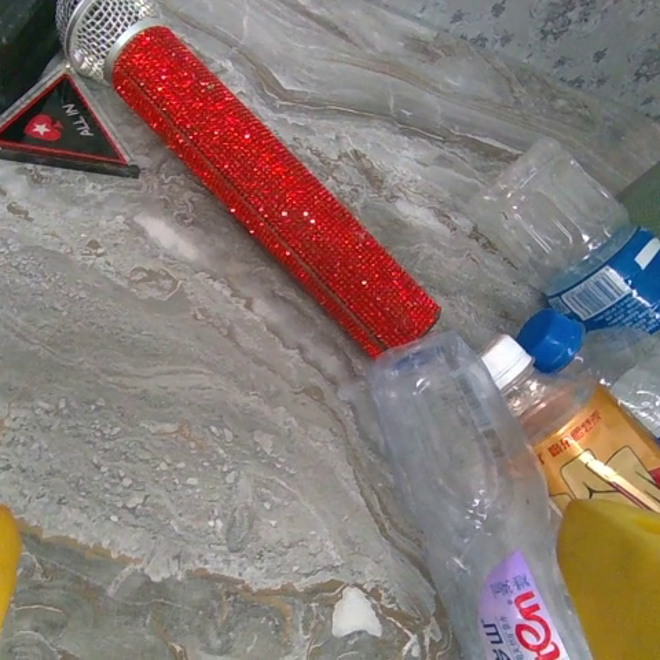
Which side of the frame, left or right, would you cut away to lose the orange-labelled bottle located at <594, 454> while keeping the triangle tag located at <59, 131>?
(a) right (b) left
Answer: (a)
If things can only be pushed rightward in the camera's view, which of the orange-labelled bottle located at <594, 454> or the purple-printed bottle located at <464, 468> should be pushed to widen the gap between them?
(a) the purple-printed bottle (b) the orange-labelled bottle
Answer: (b)
For the longest reach from an image edge to the triangle tag located at <59, 131>, should the arm enter from the right or left edge?
(a) right (b) left
Answer: (a)
